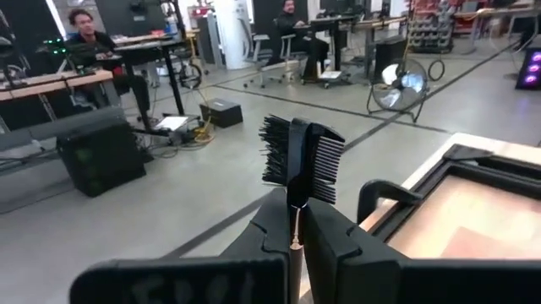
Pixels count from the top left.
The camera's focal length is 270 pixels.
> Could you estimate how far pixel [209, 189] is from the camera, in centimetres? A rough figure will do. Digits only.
201
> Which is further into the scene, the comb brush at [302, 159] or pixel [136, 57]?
pixel [136, 57]
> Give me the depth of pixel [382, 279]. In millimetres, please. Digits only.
43
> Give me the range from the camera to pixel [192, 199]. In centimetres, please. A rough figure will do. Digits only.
191
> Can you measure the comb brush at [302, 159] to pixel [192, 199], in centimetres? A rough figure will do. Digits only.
194
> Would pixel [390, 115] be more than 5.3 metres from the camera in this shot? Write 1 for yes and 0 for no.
0
